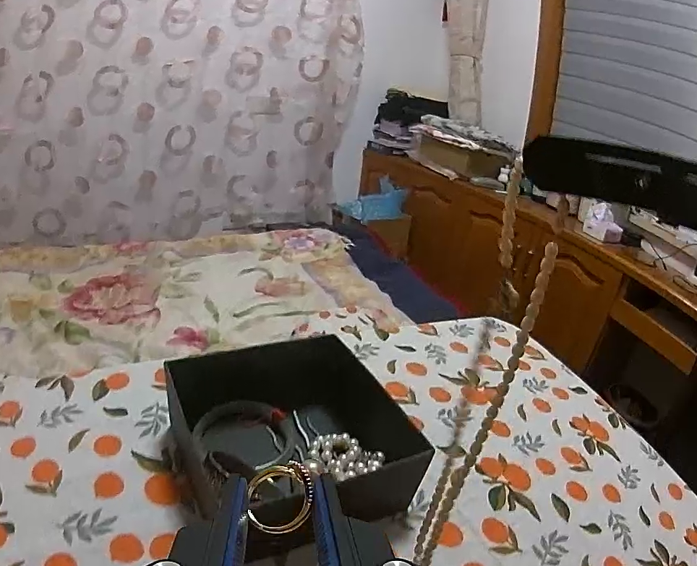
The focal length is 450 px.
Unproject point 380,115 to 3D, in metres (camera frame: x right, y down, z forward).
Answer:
(0.195, -0.919, 2.305)

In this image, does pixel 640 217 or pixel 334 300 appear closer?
pixel 334 300

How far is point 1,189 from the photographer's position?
4.965ft

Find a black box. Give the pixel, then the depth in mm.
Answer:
[304, 421], 318 mm

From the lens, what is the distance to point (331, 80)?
2086mm

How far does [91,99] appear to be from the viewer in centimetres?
160.5

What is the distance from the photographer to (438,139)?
1.901 m

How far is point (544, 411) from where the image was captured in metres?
0.388

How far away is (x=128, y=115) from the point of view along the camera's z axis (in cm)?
172.3

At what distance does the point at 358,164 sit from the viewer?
241.2cm

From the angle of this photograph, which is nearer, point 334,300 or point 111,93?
point 334,300

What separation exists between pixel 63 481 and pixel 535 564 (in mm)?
318

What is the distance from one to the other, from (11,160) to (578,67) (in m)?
2.527

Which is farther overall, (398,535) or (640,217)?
(640,217)

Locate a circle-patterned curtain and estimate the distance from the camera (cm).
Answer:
(116, 103), 167.3 cm

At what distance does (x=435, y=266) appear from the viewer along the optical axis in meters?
1.972

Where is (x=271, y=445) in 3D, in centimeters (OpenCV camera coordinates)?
(-5.2, 11.2, 28.9)

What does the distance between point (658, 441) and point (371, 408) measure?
1580mm

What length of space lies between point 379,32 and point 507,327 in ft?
6.931

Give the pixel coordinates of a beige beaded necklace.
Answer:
(524, 337)

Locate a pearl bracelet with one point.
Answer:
(348, 457)
